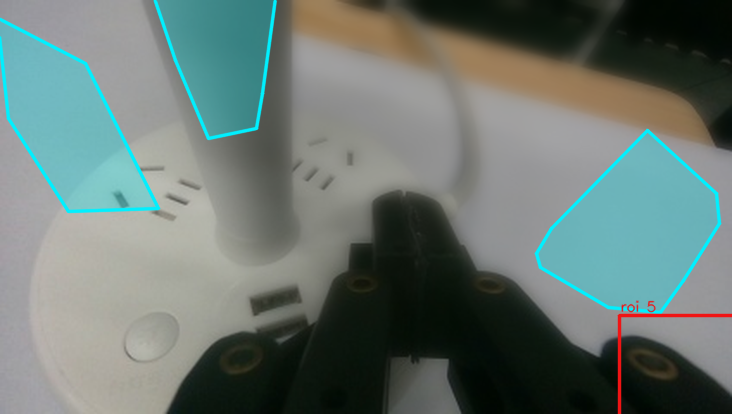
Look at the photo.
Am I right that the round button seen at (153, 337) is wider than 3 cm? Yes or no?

no

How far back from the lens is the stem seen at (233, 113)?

roughly 6.8 cm

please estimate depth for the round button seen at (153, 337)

roughly 9.1 cm

